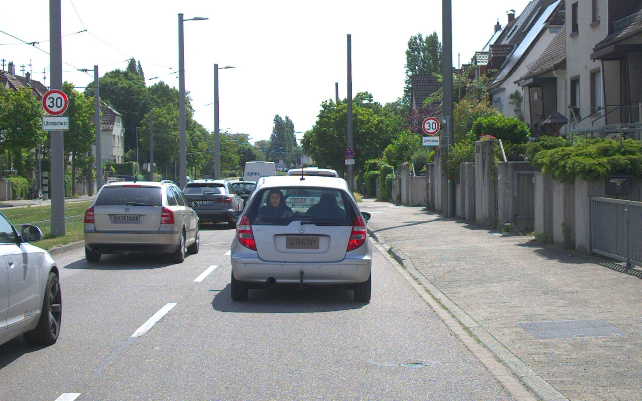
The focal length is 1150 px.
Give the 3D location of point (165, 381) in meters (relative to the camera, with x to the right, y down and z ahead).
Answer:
(-1.17, 1.40, 8.71)

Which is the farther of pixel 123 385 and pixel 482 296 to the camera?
pixel 482 296

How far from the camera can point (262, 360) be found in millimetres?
9550

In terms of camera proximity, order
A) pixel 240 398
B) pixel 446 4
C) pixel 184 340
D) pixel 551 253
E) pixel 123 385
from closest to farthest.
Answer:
pixel 240 398, pixel 123 385, pixel 184 340, pixel 551 253, pixel 446 4

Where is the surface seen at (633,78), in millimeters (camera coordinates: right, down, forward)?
(9300, -3466, 33828)

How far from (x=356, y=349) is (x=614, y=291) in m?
5.53

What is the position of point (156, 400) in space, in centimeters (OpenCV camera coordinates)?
(-113, 141, 796)

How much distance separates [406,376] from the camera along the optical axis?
29.3 feet

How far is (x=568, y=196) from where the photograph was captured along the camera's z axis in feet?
73.2

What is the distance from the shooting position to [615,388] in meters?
8.39

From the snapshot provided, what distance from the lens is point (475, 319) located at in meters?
12.5

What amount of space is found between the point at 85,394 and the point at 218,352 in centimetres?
202

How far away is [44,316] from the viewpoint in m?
9.78

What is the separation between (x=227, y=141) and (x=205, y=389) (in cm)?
6710

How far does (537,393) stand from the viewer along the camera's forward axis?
8230 mm

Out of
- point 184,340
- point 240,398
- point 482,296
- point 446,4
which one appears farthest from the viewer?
point 446,4

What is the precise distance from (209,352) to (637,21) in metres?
28.2

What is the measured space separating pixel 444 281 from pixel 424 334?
233 inches

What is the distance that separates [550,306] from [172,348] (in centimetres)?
523

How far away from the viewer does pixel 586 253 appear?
812 inches

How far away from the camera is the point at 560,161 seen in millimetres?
21971

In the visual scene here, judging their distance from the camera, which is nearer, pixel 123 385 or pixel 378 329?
pixel 123 385

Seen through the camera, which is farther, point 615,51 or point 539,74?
point 539,74
